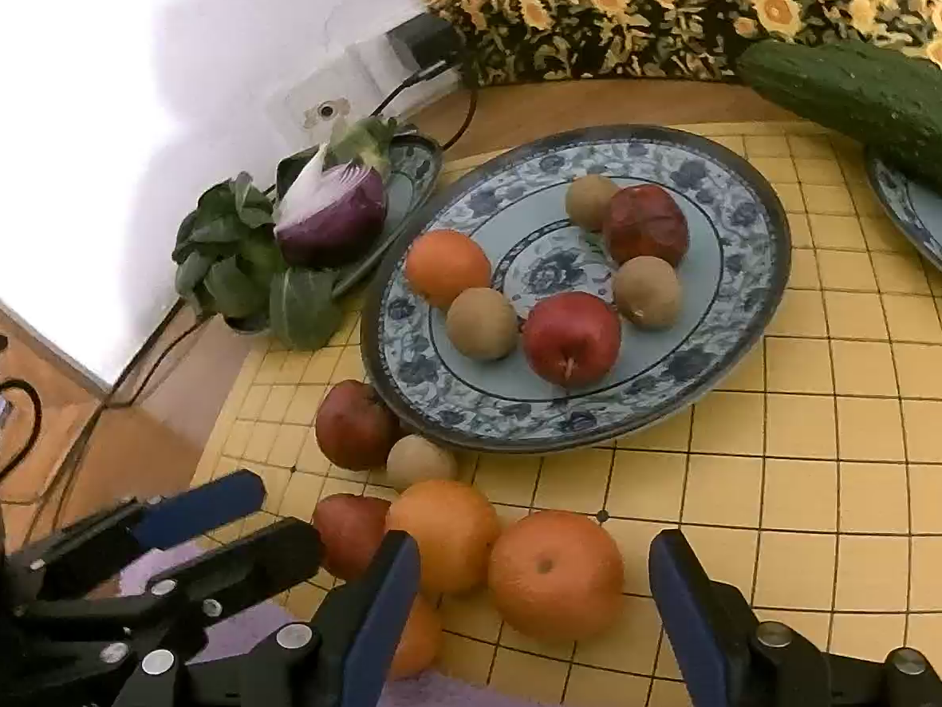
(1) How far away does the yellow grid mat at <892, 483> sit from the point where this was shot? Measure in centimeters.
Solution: Around 11.7 centimeters.
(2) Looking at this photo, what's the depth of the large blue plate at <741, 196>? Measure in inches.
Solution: Around 6.8 inches.
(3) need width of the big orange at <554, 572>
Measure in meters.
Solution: Around 0.034 meters.
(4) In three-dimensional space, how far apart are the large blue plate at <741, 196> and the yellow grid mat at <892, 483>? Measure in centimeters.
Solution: Around 12.3 centimeters.
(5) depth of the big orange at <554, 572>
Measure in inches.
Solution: Around 4.4 inches.
